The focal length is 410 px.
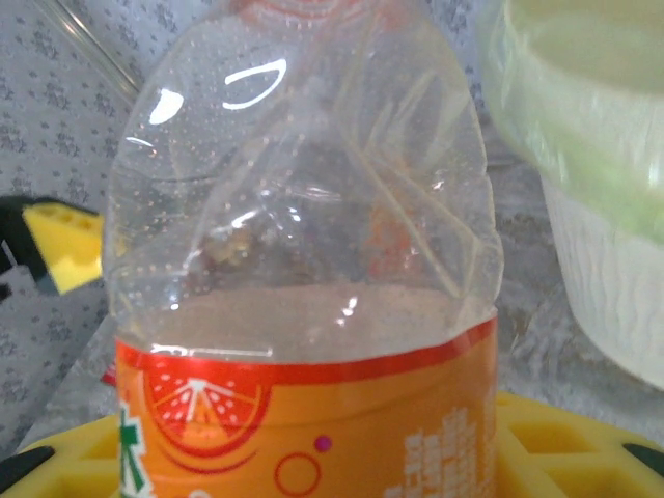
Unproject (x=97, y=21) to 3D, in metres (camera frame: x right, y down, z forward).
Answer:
(-0.435, -0.420, 0.738)

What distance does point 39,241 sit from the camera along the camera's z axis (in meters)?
0.240

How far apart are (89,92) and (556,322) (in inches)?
34.57

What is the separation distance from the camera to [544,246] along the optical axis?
0.453 m

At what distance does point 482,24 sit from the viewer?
0.770ft

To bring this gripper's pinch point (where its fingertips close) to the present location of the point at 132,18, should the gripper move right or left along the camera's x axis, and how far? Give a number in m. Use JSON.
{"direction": "left", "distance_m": 0.355}

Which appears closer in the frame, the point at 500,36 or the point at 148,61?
the point at 500,36

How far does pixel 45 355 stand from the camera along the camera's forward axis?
730 mm

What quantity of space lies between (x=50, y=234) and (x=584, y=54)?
291 millimetres

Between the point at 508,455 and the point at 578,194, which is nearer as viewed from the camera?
the point at 508,455

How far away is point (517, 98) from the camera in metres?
0.197

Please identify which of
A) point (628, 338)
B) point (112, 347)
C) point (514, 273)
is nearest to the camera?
point (628, 338)

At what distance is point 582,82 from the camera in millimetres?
160

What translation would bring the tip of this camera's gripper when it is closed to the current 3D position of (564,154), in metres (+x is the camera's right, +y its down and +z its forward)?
(0.105, -0.079, 0.091)

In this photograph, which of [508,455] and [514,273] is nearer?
[508,455]

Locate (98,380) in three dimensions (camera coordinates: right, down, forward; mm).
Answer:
(-388, 215, 661)

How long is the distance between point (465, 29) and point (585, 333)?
407 millimetres

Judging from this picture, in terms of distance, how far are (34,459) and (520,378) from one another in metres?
0.404

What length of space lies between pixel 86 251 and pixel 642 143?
0.914ft

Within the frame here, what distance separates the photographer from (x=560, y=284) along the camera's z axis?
1.377 feet

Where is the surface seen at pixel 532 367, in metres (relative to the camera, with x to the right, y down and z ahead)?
(0.190, 0.113, 0.384)

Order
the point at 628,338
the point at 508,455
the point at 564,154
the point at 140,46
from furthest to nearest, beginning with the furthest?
the point at 140,46 → the point at 628,338 → the point at 564,154 → the point at 508,455

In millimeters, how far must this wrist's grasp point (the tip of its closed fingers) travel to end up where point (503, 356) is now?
361

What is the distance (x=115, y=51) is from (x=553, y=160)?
0.865m

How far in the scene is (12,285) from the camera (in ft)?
2.251

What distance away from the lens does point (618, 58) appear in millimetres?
159

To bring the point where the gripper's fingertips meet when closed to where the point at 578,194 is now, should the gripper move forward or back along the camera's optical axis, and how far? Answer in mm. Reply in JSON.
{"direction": "forward", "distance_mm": 102}
